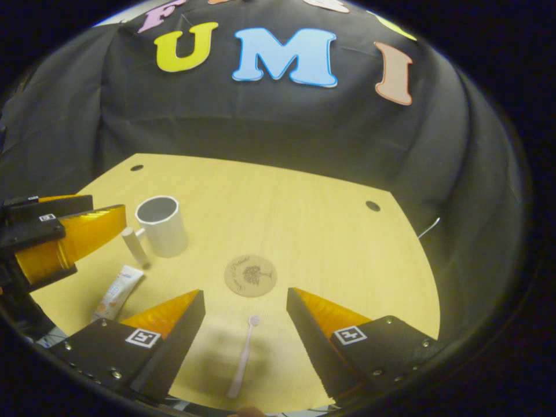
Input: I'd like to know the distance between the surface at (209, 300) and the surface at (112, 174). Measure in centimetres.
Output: 67 cm
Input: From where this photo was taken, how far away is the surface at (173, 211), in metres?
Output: 0.28 m
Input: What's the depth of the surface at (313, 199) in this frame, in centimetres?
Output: 54 cm
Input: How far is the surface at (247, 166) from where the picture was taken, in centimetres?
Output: 67 cm
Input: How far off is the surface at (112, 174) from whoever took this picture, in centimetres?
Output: 49 cm
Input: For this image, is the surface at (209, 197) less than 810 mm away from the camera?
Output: yes
